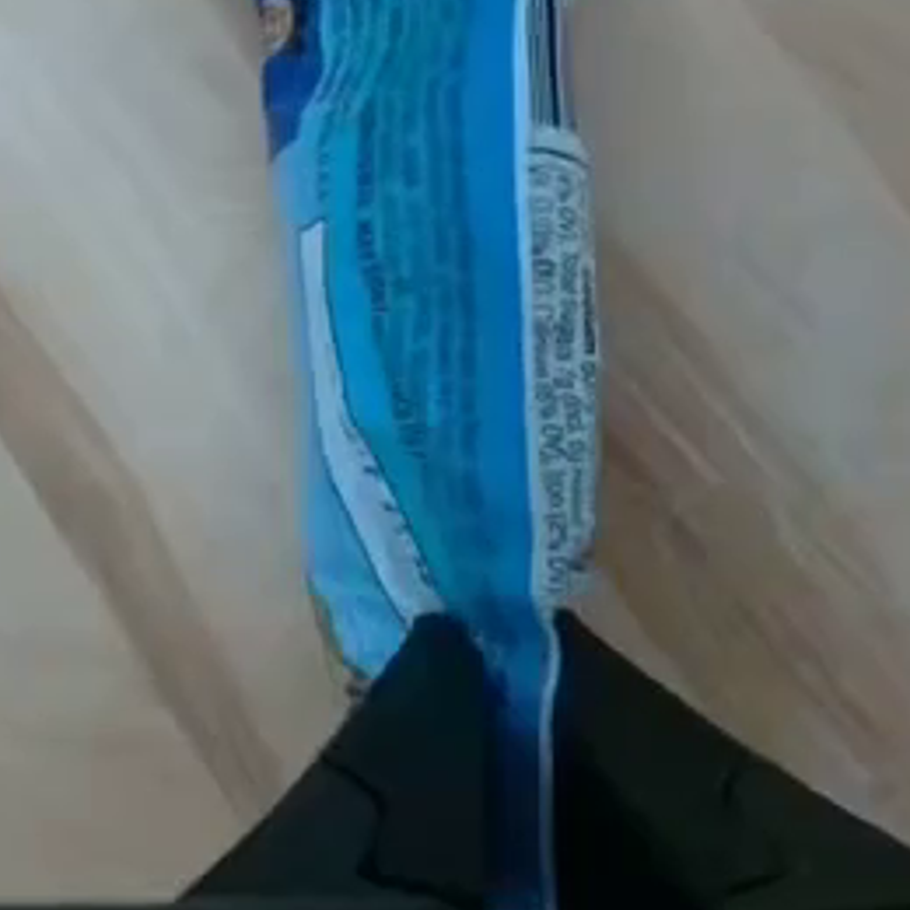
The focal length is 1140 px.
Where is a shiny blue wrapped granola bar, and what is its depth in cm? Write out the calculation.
Pixel: (439, 271)
Edges: (308, 411), (598, 396)
Span in the image = sqrt((598 - 308)^2 + (411 - 396)^2) = 290 px
Actual span ≈ 2.6 cm
Depth = focal length * actual span / span in the image = 1140 * 2.6 / 290 = 10.2 cm
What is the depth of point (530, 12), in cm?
9.3
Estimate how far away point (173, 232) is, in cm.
12.3
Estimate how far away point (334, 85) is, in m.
0.100
